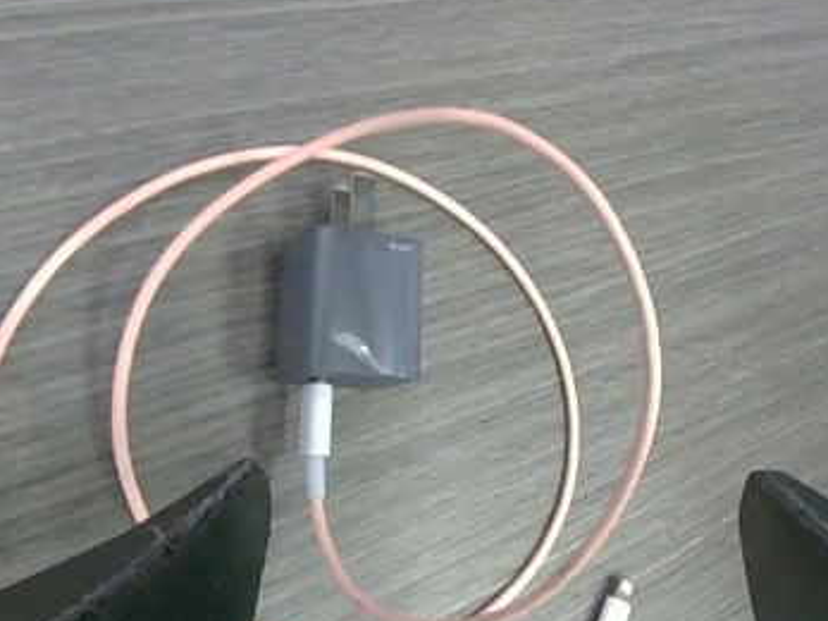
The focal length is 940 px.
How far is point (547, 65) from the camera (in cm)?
27.9
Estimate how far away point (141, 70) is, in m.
0.217
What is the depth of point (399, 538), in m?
0.237
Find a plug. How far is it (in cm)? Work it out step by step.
Pixel: (349, 280)
Edges: (279, 280), (420, 285)
Size in the image = √((420 - 279)² + (285 - 280)²) = 141 px
True size ≈ 3.2 cm
Depth = focal length × true size / size in the image = 940 × 3.2 / 141 = 21.3 cm
